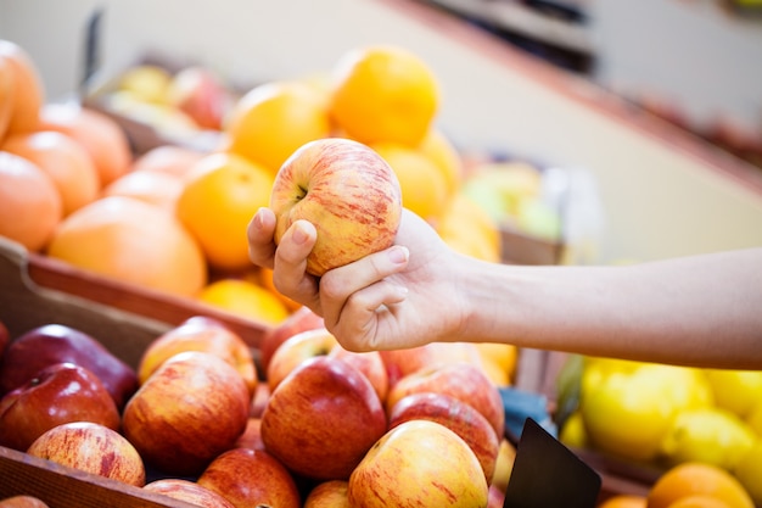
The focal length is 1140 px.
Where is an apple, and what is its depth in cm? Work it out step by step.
Location: (339, 200)
Edge pixels: (291, 155), (386, 247)
Size in pixels = √((386 − 291)² + (247 − 155)²) = 132 px
Actual size ≈ 7.4 cm
Distance = focal length × actual size / size in pixels = 1140 × 7.4 / 132 = 63.9 cm
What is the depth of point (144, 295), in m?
0.864
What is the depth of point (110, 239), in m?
0.900
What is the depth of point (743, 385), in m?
0.926
